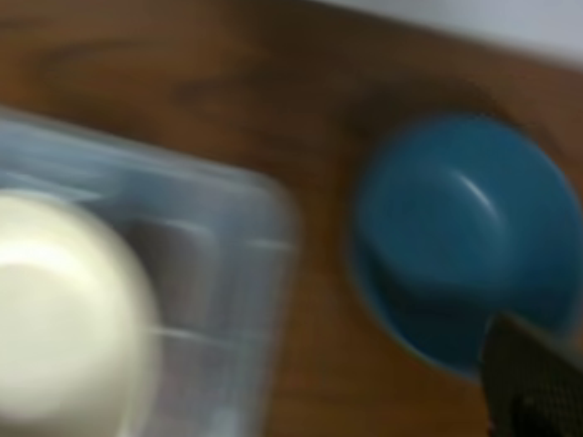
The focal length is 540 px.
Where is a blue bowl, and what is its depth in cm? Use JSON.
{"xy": [472, 235], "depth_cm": 41.8}
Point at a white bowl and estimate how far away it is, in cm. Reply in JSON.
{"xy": [4, 251], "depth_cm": 32.9}
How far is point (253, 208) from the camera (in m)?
0.399
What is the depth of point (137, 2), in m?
0.423
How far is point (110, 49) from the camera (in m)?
0.411
